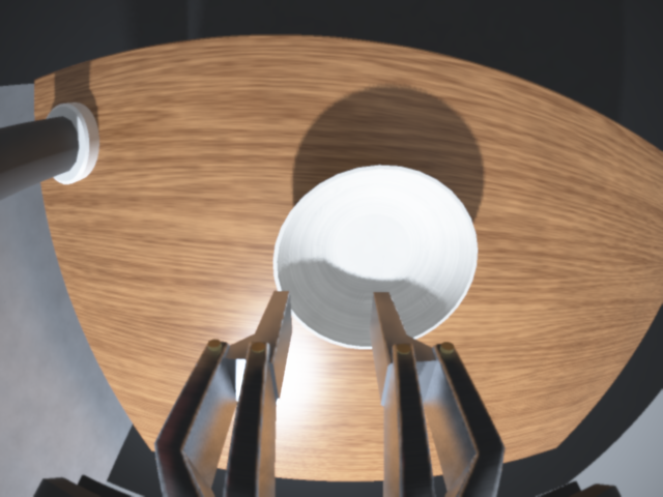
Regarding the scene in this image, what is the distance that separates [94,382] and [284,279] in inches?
22.08

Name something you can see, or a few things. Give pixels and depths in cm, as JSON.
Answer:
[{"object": "bowl", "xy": [375, 253], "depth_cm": 29.0}]

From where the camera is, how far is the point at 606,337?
367 mm

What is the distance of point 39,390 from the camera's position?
298 mm

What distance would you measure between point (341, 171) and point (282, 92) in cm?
8.7

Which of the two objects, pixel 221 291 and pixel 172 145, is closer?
pixel 172 145

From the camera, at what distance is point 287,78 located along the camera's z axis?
0.226 metres

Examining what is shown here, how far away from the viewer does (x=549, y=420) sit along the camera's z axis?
0.472m

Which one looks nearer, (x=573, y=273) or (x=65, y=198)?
(x=65, y=198)

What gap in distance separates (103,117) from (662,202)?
0.750 meters

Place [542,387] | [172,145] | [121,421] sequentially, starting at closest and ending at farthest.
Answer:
[172,145]
[542,387]
[121,421]

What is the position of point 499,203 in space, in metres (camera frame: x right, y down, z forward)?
(0.170, -0.046, 0.272)

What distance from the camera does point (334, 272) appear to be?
0.299 metres

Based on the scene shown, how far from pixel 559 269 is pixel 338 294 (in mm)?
282

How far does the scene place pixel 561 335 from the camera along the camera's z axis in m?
0.355

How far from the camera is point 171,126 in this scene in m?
0.240

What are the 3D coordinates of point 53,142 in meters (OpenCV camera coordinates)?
(-0.258, -0.098, 0.184)

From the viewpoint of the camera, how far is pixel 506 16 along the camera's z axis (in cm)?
67.9
